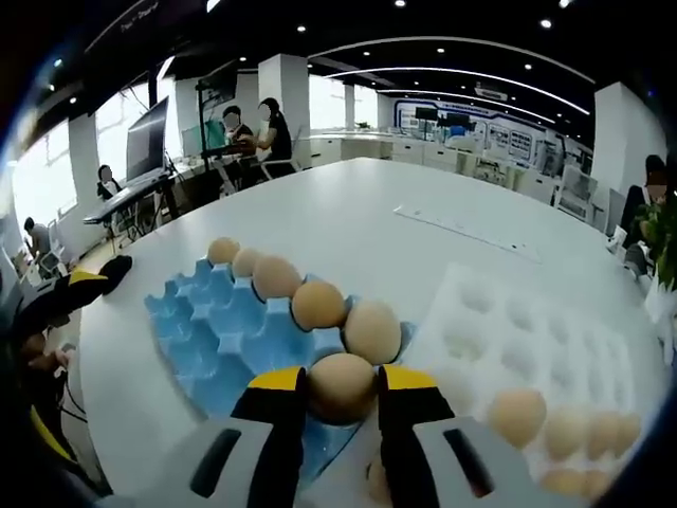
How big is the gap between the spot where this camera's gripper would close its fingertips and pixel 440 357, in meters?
0.058

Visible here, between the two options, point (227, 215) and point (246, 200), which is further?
point (246, 200)

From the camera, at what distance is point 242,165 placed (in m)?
2.126

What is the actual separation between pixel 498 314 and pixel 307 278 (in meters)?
0.178

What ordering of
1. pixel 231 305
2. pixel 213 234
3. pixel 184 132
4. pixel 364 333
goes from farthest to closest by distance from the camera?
1. pixel 184 132
2. pixel 213 234
3. pixel 231 305
4. pixel 364 333

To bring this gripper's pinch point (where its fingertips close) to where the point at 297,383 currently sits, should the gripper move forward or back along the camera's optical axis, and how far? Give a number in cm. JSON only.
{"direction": "back", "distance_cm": 3.9}

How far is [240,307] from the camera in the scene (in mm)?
178

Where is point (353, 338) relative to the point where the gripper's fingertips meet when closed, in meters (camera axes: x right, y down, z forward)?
(-0.003, -0.004, 0.020)

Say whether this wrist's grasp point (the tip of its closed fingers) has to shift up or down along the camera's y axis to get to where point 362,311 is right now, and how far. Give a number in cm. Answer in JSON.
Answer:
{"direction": "up", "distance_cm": 2.1}

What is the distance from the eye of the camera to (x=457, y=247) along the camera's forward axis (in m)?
0.321

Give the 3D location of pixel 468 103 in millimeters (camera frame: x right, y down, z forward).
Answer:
(3868, -4916, 4742)

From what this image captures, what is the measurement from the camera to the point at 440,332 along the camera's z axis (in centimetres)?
15.2

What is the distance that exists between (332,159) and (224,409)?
3477mm

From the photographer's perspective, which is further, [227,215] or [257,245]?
[227,215]

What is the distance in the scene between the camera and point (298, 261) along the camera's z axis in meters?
0.295

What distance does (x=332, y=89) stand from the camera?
16.693ft

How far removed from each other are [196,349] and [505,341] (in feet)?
0.819

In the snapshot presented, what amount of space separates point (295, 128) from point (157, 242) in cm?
465.4

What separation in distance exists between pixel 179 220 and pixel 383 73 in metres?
7.004

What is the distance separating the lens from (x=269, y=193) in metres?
0.564

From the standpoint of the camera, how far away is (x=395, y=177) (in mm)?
681

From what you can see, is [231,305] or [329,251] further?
[329,251]

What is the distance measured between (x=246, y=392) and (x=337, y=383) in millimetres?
50

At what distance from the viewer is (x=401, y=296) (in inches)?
9.29

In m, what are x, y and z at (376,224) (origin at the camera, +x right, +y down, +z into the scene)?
(0.059, -0.066, 0.382)

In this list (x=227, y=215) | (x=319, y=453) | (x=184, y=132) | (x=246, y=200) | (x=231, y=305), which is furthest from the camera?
(x=184, y=132)

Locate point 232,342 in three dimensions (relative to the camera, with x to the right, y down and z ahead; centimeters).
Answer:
(-7.6, 5.5, 13.5)
